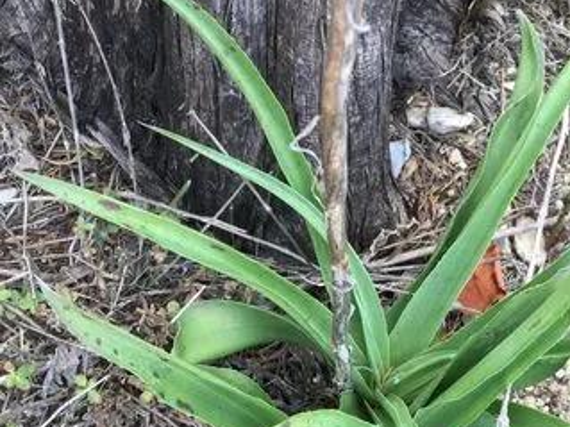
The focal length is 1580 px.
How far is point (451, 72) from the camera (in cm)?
124.9
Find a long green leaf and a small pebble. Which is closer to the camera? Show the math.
Long green leaf: pixel (499, 195), depth: about 96.4 cm
Small pebble: pixel (438, 118), depth: about 124.4 cm
Comparison: 96.4 < 124.4
Answer: long green leaf
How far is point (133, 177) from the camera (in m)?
1.15
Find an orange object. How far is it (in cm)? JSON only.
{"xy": [485, 284], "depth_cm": 120.1}
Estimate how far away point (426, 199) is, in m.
1.23
